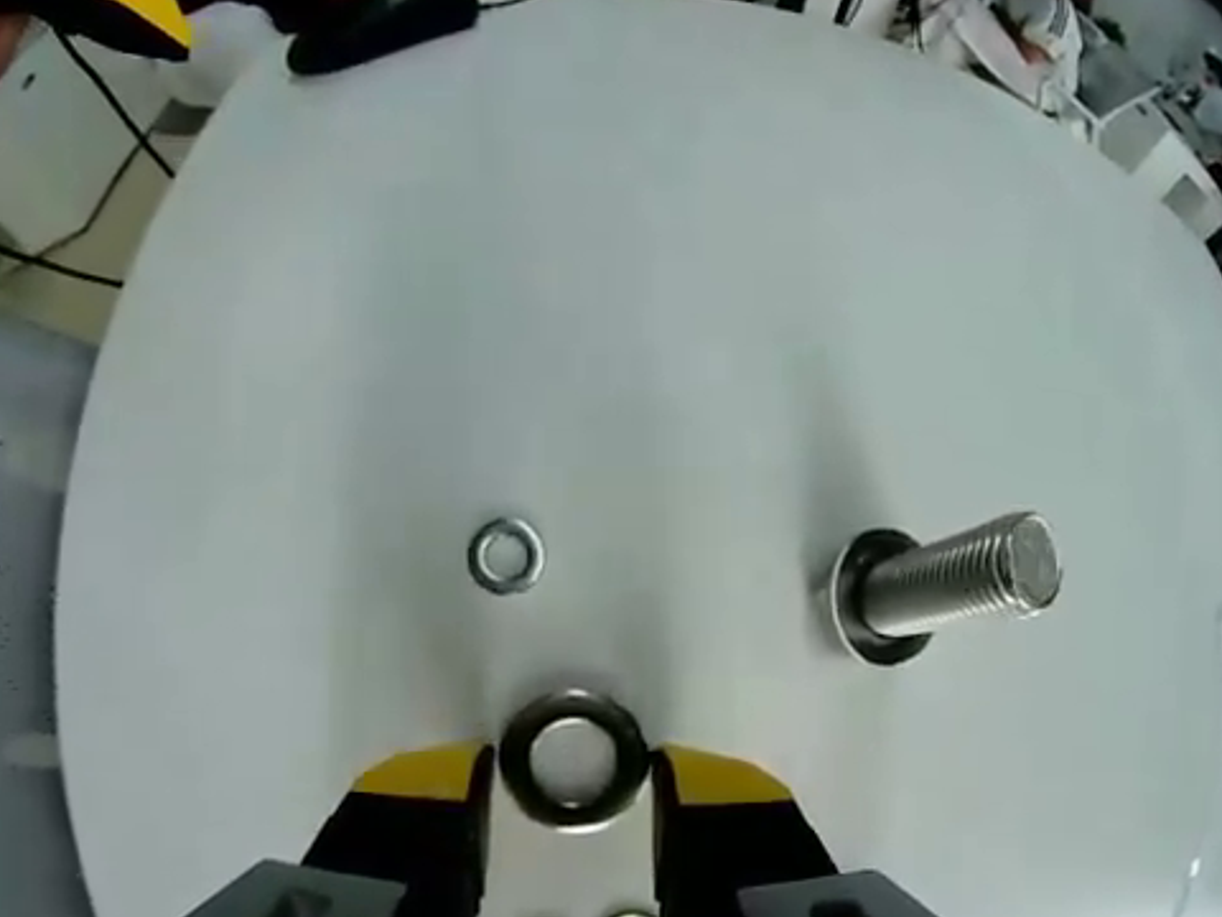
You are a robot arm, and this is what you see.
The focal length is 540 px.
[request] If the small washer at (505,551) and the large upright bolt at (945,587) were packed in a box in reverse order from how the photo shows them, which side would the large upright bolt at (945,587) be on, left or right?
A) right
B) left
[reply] B
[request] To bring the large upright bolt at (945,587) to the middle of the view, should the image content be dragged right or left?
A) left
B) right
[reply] A
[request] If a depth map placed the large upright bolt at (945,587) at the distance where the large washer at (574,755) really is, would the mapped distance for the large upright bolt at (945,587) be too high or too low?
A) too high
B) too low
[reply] A
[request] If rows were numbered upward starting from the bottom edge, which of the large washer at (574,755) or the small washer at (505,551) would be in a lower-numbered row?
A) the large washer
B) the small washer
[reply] A
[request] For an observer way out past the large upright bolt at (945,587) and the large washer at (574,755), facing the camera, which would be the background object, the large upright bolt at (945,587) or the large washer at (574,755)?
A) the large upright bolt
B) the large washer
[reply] A
